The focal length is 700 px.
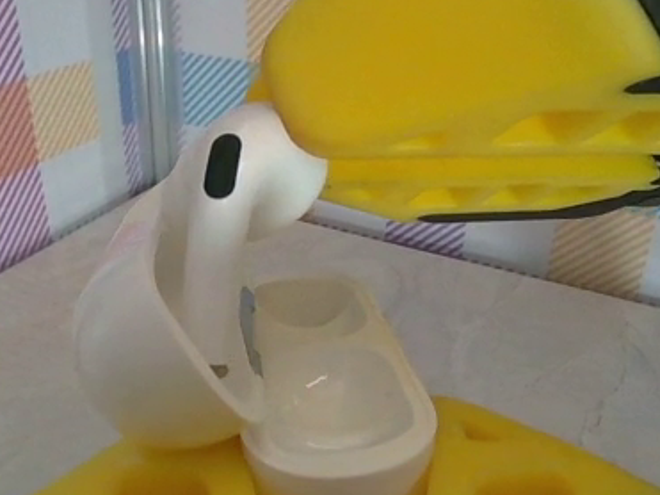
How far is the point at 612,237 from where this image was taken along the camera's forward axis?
0.665 metres

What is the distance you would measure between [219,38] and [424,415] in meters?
0.745

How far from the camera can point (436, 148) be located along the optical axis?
0.247ft

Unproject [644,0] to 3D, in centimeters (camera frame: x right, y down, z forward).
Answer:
(2.9, -2.2, 6.1)

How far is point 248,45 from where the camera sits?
75.3 cm

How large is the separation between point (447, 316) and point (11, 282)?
1.310 ft

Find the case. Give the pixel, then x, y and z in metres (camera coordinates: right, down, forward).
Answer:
(333, 463), at (0.000, 0.020, 0.068)

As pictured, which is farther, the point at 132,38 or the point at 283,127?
the point at 132,38

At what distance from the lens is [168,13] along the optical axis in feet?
2.526

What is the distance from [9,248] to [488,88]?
2.322ft

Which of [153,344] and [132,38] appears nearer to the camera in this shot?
[153,344]

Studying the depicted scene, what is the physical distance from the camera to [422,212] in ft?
0.359

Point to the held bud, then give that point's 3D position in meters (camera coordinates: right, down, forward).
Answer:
[232,196], at (-0.010, -0.005, 0.072)

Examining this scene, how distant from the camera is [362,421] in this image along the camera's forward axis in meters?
0.074

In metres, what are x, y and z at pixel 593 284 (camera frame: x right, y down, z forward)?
(0.260, 0.035, 0.691)

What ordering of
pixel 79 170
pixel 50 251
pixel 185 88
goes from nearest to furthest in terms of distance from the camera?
pixel 50 251 < pixel 79 170 < pixel 185 88

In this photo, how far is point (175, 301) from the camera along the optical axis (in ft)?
0.240

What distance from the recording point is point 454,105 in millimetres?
68
